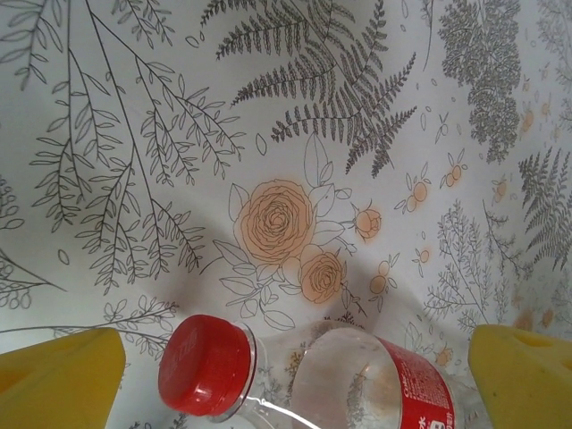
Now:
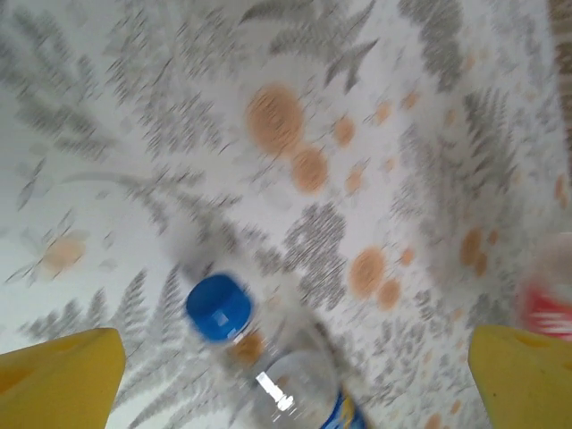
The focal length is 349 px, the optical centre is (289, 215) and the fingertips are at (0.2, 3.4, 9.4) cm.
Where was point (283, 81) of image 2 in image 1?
[289, 175]
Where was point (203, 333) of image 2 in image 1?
out of view
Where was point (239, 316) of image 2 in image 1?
out of view
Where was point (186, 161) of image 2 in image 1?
[151, 291]
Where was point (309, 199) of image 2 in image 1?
[320, 312]
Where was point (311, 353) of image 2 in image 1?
out of view
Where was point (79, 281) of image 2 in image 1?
out of view
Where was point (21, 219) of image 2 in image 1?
out of view
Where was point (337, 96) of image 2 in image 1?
[362, 182]
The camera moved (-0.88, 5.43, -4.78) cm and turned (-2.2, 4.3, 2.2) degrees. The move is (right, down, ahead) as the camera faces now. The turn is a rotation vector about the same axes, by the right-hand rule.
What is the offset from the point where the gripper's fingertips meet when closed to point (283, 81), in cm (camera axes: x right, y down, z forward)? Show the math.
Match in image 1: (289, 175)
Lens distortion: small
With the camera's turn undone = (289, 175) rotated by (2.2, -4.3, -2.2) degrees = (261, 162)
Shift in y = 162 - 81 = 81 px
Pixels from centre = 162 - 215 = -53 px
Depth = (focal length * move down - pixels from centre * move ahead) / shift = (349 * 5.43 - (-53) * (-4.78)) / 81 = (1895.07 - 253.34) / 81 = 1641.73 / 81 = 20.3 cm
Right of the camera = (x - centre x) * depth / focal length = (283 - 289) * 20.3 / 349 = -0.3 cm
Down from the camera = (y - centre y) * depth / focal length = (81 - 215) * 20.3 / 349 = -7.8 cm
Offset = (right, down, depth) - fingertips = (-0.3, -7.8, 20.3) - (0.2, 3.4, 9.4) = (-0.5, -11.2, 10.9) cm
Would closing now pinch that exact spot? no
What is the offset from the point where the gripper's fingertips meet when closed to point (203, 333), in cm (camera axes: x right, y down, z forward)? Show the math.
Match in image 1: out of view, so can't triangulate
Depth by eye ~ 15.9 cm
Right of the camera = (x - centre x) * depth / focal length = (203 - 289) * 15.9 / 349 = -3.9 cm
Down from the camera = (y - centre y) * depth / focal length = (333 - 215) * 15.9 / 349 = 5.4 cm
Offset = (right, down, depth) - fingertips = (-3.9, 5.4, 15.9) - (0.2, 3.4, 9.4) = (-4.1, 2.0, 6.5) cm
Would closing now pinch that exact spot? no
